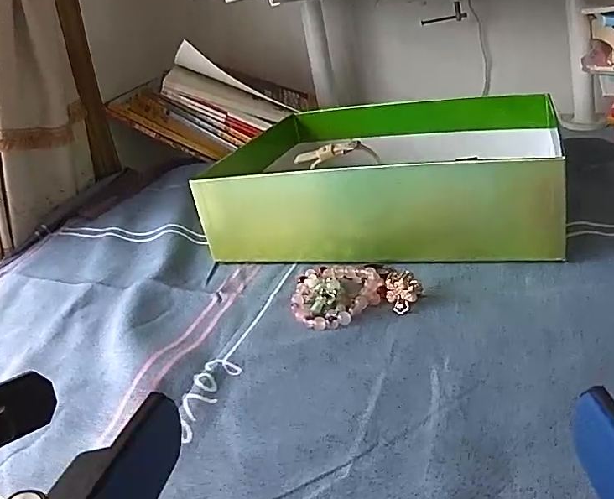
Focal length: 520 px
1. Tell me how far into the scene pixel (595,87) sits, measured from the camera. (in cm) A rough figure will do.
55 cm
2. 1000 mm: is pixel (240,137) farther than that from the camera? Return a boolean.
false
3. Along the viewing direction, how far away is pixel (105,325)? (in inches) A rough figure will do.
15 in
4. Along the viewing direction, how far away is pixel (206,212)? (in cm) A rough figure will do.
40 cm
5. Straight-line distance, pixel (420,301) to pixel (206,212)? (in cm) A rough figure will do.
18 cm
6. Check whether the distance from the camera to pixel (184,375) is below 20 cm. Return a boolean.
false
